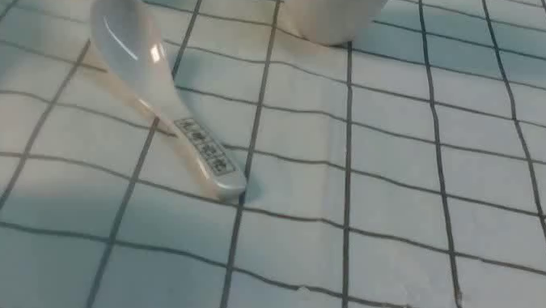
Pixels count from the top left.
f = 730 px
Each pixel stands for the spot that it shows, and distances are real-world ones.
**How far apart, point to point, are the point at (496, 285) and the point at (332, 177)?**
8.7 centimeters.

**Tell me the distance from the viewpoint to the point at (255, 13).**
45.1 centimeters.

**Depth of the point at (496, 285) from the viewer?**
30.9 centimeters.

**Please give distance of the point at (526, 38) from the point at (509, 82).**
6.3 centimeters.

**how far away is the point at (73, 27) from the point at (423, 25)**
21.9 centimeters.

